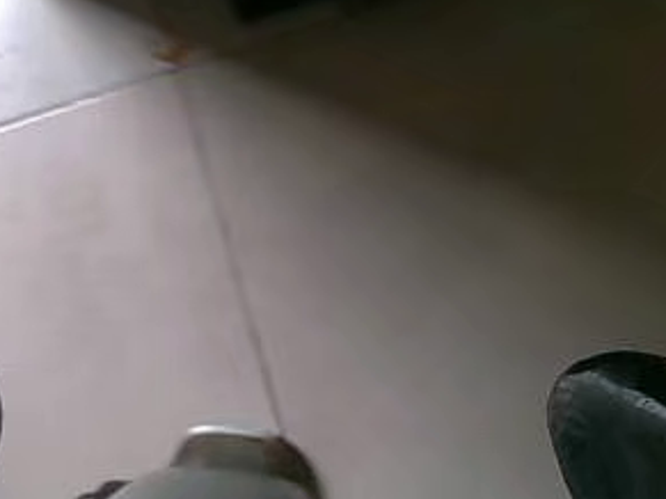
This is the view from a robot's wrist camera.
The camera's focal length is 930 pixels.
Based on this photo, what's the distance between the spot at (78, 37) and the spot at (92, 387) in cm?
23.4 cm.
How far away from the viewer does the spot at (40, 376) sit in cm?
60.2 cm.
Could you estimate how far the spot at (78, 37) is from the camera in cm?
60.7 cm.
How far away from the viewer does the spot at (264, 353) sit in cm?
60.5 cm.
